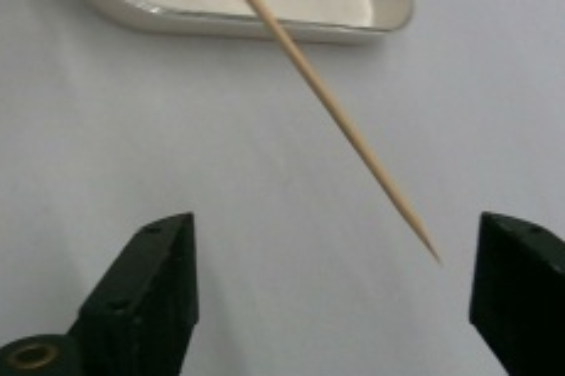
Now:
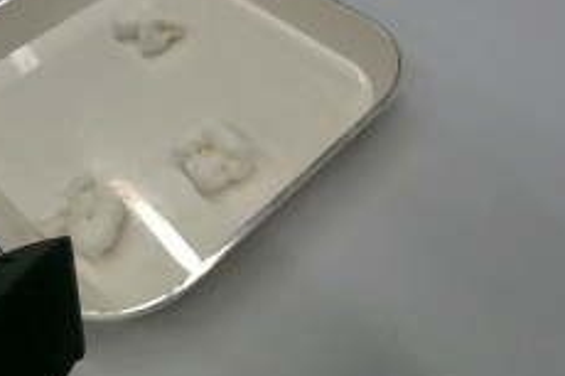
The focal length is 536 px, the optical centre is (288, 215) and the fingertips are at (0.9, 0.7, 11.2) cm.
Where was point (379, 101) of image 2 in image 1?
[373, 28]
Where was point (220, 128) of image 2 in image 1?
out of view
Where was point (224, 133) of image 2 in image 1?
out of view
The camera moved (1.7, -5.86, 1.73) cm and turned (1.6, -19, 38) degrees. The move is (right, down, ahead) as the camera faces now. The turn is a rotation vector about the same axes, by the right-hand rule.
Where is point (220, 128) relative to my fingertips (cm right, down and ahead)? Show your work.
Match in image 1: out of view, so can't triangulate
Depth by eye ≈ 18.1 cm
Right of the camera = (x − centre x) × depth ÷ focal length = (220 − 288) × 18.1 ÷ 536 = -2.3 cm
Down from the camera = (y − centre y) × depth ÷ focal length = (128 − 215) × 18.1 ÷ 536 = -2.9 cm
From the fingertips = (right, down, depth) − fingertips = (-2.3, -2.9, 18.1) − (0.9, 0.7, 11.2) = (-3.2, -3.6, 6.9) cm
Would closing now pinch that exact spot? no
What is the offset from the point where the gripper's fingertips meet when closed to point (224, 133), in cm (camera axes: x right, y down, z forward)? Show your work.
Match in image 1: out of view, so can't triangulate
Depth by eye ≈ 18.0 cm
Right of the camera = (x − centre x) × depth ÷ focal length = (224 − 288) × 18.0 ÷ 536 = -2.1 cm
Down from the camera = (y − centre y) × depth ÷ focal length = (133 − 215) × 18.0 ÷ 536 = -2.8 cm
From the fingertips = (right, down, depth) − fingertips = (-2.1, -2.8, 18.0) − (0.9, 0.7, 11.2) = (-3.0, -3.5, 6.8) cm
Would closing now pinch that exact spot? no
